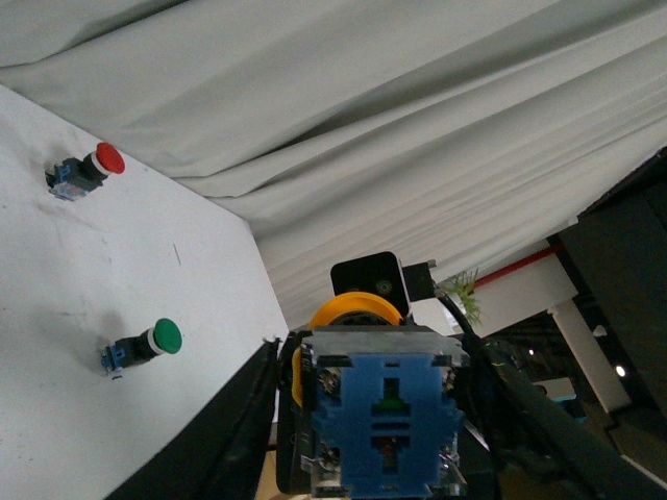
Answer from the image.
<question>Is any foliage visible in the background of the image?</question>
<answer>Yes, some green foliage is visible in the background.</answer>
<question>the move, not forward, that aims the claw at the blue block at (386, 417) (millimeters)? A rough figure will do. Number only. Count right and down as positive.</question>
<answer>[2, 5]</answer>
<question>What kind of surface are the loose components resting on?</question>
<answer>A white tabletop</answer>
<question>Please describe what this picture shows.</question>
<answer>The picture shows a tilted view from a gripper holding a blue component near a white table, on which a red push button and a green push button lie, with a pale draped curtain behind.</answer>
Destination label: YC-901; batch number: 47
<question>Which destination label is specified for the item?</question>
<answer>YC-901</answer>
